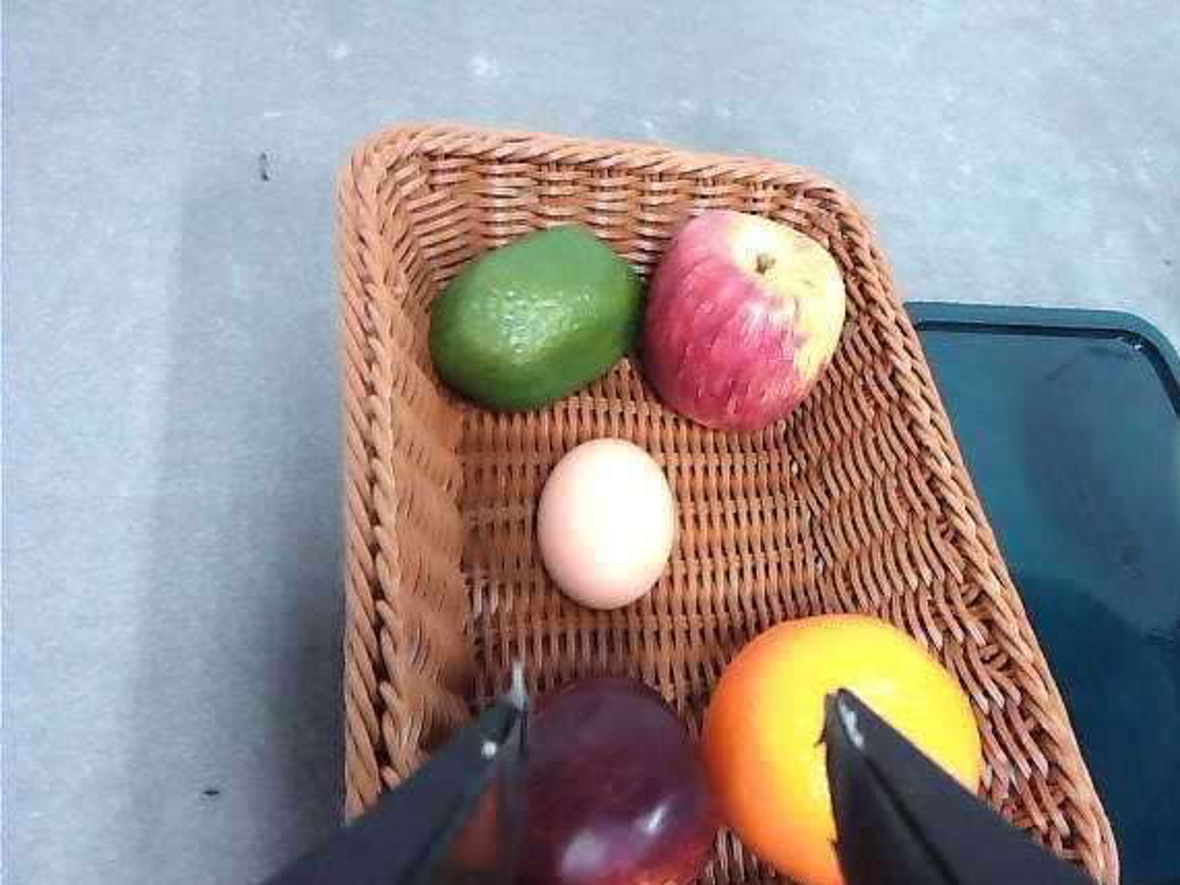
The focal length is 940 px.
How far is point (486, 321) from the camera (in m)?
0.301
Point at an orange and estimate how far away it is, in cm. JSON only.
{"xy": [765, 755], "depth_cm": 24.7}
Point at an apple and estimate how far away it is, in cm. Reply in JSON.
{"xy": [747, 304], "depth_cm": 30.9}
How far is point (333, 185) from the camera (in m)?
0.393
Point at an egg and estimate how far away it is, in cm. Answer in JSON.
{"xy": [608, 505], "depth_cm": 29.0}
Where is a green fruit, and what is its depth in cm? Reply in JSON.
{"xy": [534, 321], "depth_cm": 30.4}
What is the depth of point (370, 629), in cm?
23.3
